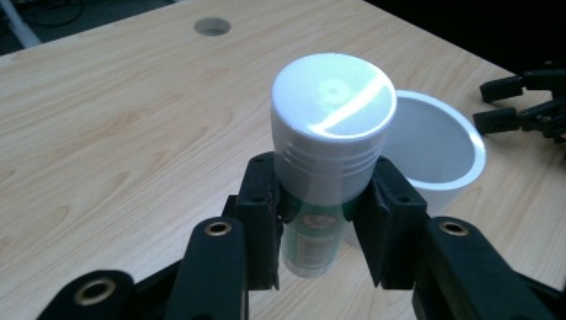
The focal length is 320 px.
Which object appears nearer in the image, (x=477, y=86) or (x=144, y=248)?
(x=144, y=248)

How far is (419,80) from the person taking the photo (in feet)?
1.31

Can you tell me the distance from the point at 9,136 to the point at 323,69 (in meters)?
0.34

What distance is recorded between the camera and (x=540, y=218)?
281mm

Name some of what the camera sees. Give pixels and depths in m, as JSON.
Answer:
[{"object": "cup", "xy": [431, 150], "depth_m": 0.237}, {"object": "small bottle", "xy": [325, 166], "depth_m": 0.070}]

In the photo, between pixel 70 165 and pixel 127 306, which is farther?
pixel 70 165

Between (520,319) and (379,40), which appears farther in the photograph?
(379,40)

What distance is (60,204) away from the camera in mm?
251

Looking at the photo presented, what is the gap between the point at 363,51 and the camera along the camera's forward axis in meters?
0.43

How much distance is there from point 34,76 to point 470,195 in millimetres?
464

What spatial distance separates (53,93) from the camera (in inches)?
12.91

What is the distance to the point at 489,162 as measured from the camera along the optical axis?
320 mm

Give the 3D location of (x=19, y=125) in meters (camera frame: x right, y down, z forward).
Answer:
(-0.249, -0.032, 0.298)

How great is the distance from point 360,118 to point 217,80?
32.2cm

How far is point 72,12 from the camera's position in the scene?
1.60 m

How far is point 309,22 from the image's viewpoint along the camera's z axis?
0.46 metres

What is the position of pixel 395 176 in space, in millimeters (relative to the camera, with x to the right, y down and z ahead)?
(31, 5, 87)

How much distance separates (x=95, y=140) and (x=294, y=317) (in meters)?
0.24
